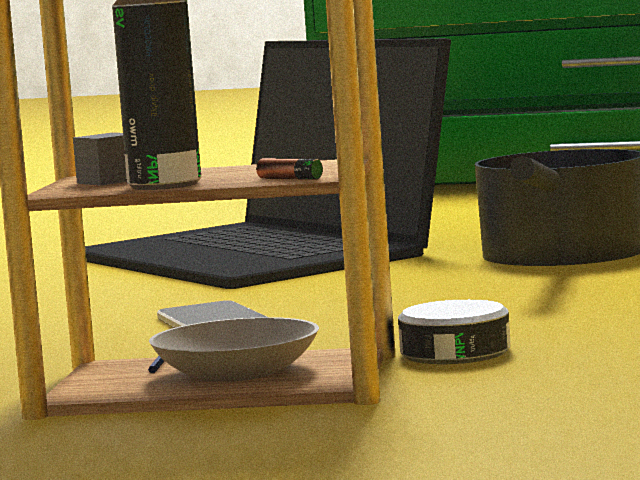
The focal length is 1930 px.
[INFO] the battery seen at (289, 169) range from camera (m): 1.35
[INFO] the cube seen at (100, 159) depth (m): 1.41
[INFO] distance camera to the bowl seen at (235, 338) (m): 1.48
